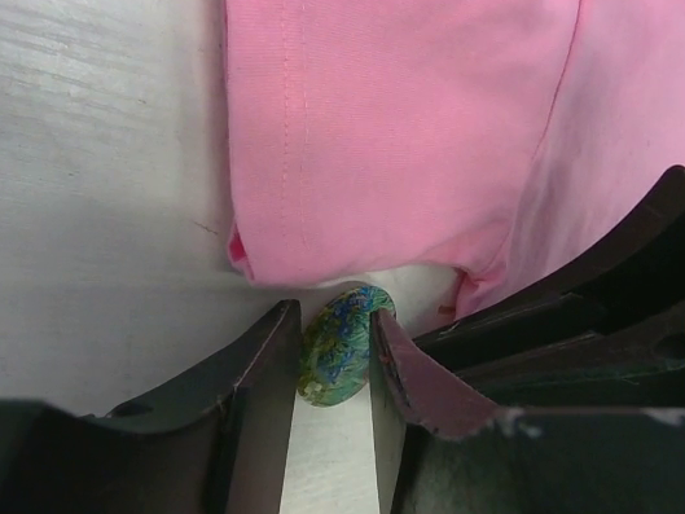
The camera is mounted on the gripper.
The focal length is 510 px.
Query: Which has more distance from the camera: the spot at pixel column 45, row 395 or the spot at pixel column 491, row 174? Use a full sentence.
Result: Of the spot at pixel column 491, row 174 and the spot at pixel column 45, row 395, the one with the larger depth is the spot at pixel column 491, row 174.
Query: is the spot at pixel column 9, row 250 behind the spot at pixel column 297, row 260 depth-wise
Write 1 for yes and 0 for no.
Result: 0
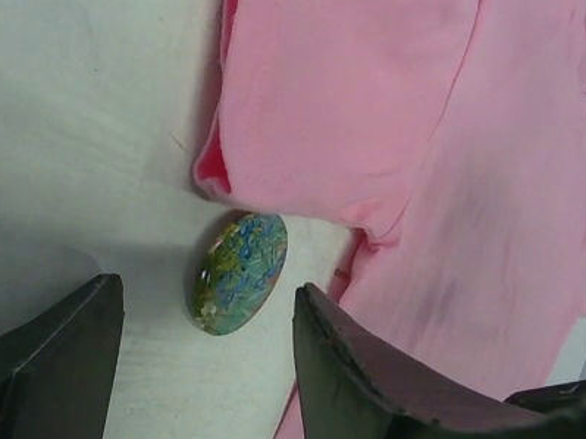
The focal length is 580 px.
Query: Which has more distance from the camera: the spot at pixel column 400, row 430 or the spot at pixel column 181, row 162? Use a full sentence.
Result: Of the spot at pixel column 181, row 162 and the spot at pixel column 400, row 430, the one with the larger depth is the spot at pixel column 181, row 162.
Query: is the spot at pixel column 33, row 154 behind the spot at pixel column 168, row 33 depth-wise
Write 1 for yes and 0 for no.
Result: 0
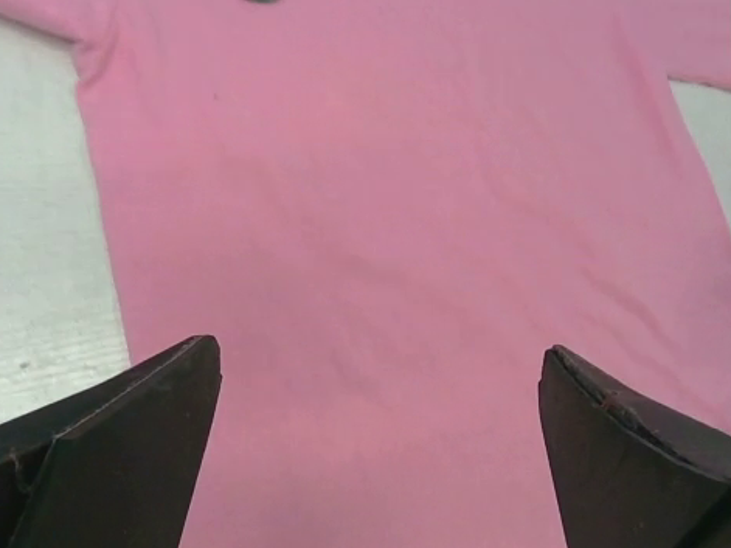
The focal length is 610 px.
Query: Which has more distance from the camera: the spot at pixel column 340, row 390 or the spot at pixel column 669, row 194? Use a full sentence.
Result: Of the spot at pixel column 669, row 194 and the spot at pixel column 340, row 390, the one with the larger depth is the spot at pixel column 669, row 194.
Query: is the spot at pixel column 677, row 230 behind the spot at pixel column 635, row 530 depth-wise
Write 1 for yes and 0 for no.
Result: 1
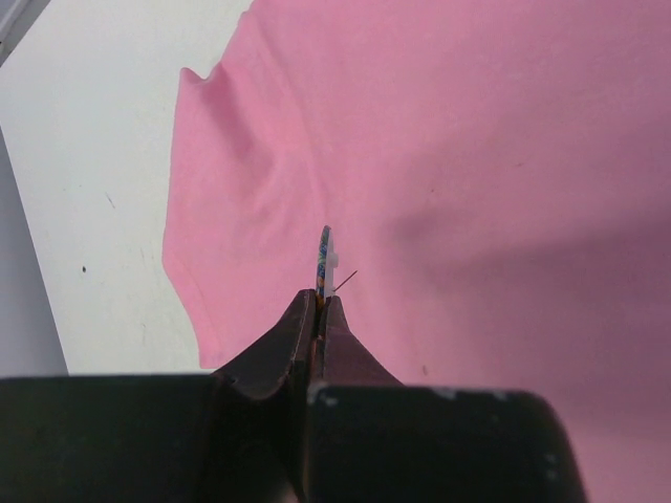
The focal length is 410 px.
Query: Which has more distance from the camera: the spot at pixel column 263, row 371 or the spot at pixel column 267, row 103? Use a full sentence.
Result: Of the spot at pixel column 267, row 103 and the spot at pixel column 263, row 371, the one with the larger depth is the spot at pixel column 267, row 103.
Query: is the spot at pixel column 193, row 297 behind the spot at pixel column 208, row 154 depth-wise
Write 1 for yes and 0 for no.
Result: 1
